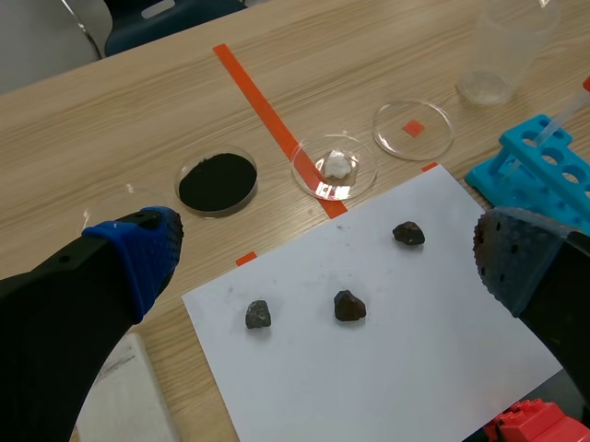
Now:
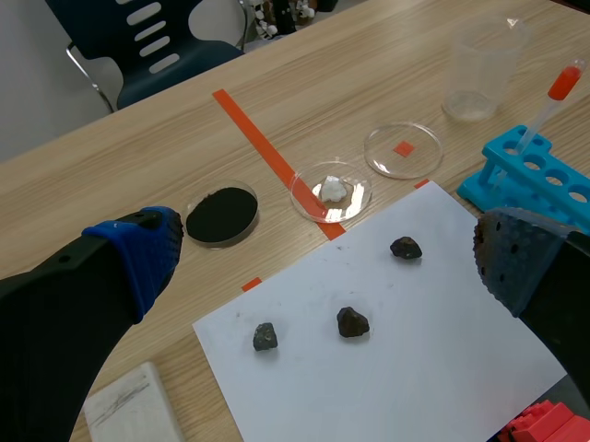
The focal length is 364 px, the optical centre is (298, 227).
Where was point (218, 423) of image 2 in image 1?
[206, 399]
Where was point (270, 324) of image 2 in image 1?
[264, 302]
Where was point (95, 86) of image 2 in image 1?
[81, 26]
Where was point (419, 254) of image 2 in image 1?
[422, 241]
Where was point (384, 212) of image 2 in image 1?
[389, 193]
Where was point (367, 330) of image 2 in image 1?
[363, 315]
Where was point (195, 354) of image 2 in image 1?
[184, 328]
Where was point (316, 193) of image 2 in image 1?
[319, 168]
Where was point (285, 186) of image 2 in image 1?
[286, 157]
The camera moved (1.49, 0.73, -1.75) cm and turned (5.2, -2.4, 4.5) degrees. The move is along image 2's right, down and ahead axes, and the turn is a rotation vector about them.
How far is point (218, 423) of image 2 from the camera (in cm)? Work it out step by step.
In image 1: (206, 399)
Lens distortion: small
Without the rotation = (206, 399) rotated by (-5.2, 2.4, -4.5) degrees = (234, 446)
Disparity in y = 446 − 423 = 23 px
Pixels from centre = 446 − 227 = 219 px
Depth = (focal length × move down − pixels from centre × move ahead) / disparity = (364 × 0.73 − 219 × (-1.75)) / 23 = (265.72 − (-383.25)) / 23 = 648.97 / 23 = 28.2 cm
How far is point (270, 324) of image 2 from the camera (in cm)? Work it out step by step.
In image 1: (264, 302)
Lens distortion: small
Without the rotation = (264, 302) rotated by (-5.2, 2.4, -4.5) degrees = (286, 339)
Disparity in x = 286 − 270 = 16 px
Pixels from centre = 286 − 298 = -12 px
Depth = (focal length × move right − pixels from centre × move ahead) / disparity = (364 × 1.49 − (-12) × (-1.75)) / 16 = (542.36 − 21) / 16 = 521.36 / 16 = 32.6 cm
